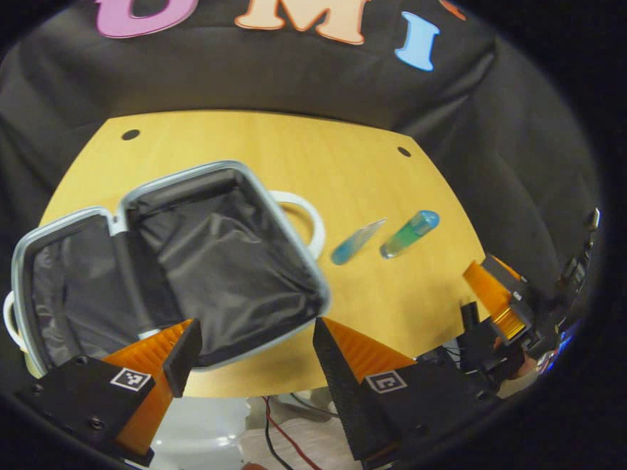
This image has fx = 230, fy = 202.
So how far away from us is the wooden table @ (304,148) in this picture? Around 21.4 inches.
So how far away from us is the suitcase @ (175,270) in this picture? Around 11.0 inches.
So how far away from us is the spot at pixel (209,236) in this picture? Around 12.7 inches.
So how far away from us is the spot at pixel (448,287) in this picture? Around 17.7 inches.
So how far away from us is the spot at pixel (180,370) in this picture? Around 3.1 inches.
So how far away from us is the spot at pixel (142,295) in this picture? Around 7.6 inches.
